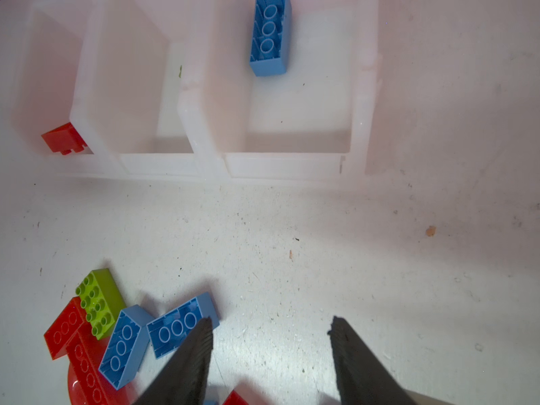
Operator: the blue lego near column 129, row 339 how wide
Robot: roughly 3.9 centimetres
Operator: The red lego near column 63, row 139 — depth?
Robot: roughly 24.3 centimetres
